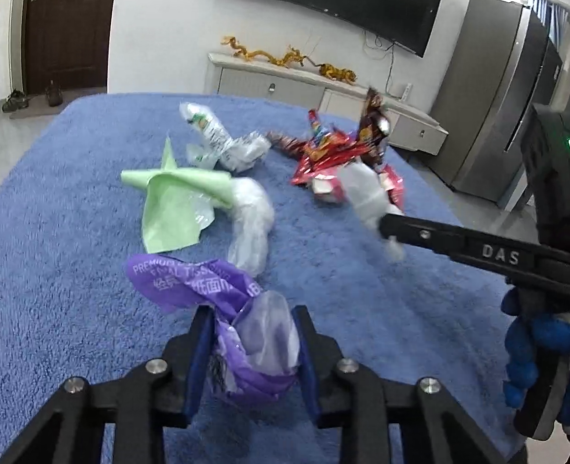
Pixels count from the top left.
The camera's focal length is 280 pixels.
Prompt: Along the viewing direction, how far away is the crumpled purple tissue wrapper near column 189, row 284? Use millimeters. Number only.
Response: 112

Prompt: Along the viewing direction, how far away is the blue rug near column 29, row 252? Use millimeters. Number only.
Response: 143

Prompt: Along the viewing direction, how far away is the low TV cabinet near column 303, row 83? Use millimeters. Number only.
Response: 1375

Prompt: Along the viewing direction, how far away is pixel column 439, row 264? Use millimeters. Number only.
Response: 276

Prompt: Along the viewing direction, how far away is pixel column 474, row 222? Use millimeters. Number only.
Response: 1683

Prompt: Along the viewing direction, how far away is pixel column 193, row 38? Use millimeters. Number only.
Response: 1248

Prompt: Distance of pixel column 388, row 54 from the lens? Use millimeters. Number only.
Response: 1605

